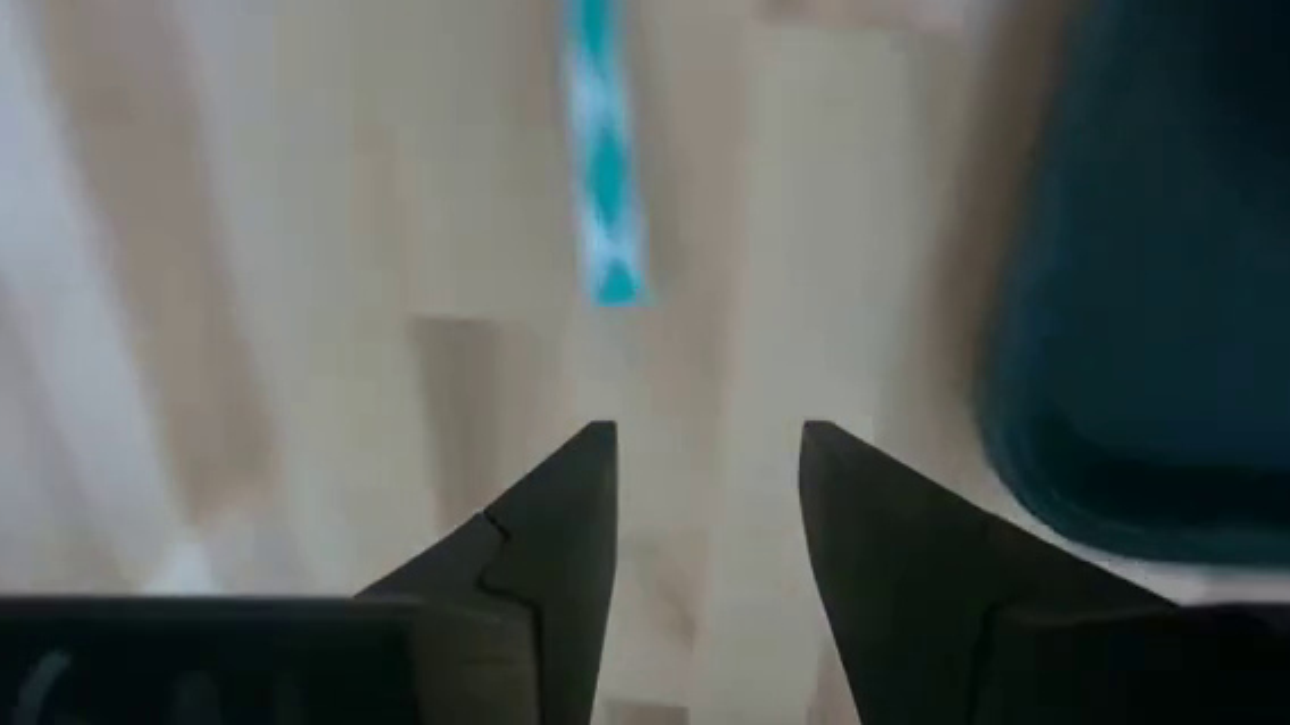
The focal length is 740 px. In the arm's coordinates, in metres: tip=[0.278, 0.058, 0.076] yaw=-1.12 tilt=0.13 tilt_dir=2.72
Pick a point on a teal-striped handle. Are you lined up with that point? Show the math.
Teal-striped handle: pixel (598, 112)
Going straight down, the gripper lands at: (715, 250)
Error right in the picture ~ -0.028 m
Error up in the picture ~ 0.034 m
Picture right, in the arm's axes = (cos(yaw), sin(yaw)) = (cos(-1.12), sin(-1.12)) = (0.436, -0.900)
Picture up, in the arm's axes = (-sin(yaw), cos(yaw)) = (0.900, 0.436)
Move = error right * picture right + error up * picture up = -0.028 * (0.436, -0.900) + 0.034 * (0.900, 0.436) = (0.018, 0.040) m
Target = tip + move = (0.278, 0.058) + (0.018, 0.040) = (0.296, 0.098) m
Distance to move = sqrt(0.018**2 + 0.040**2) = 0.044 m
Lined up (within 0.02 m)? 0.044 >= 0.02, so no
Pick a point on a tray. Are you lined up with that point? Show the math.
Tray: pixel (1182, 296)
Going straight down, the gripper lands at: (715, 250)
Error right in the picture ~ 0.114 m
Error up in the picture ~ -0.007 m
Picture right, in the arm's axes = (cos(yaw), sin(yaw)) = (cos(-1.12), sin(-1.12)) = (0.436, -0.900)
Picture up, in the arm's axes = (-sin(yaw), cos(yaw)) = (0.900, 0.436)
Move = error right * picture right + error up * picture up = 0.114 * (0.436, -0.900) + (-0.007) * (0.900, 0.436) = (0.043, -0.106) m
Target = tip + move = (0.278, 0.058) + (0.043, -0.106) = (0.321, -0.048) m
Distance to move = sqrt(0.043**2 + (-0.106)**2) = 0.114 m
Lined up (within 0.02 m)? 0.114 >= 0.02, so no
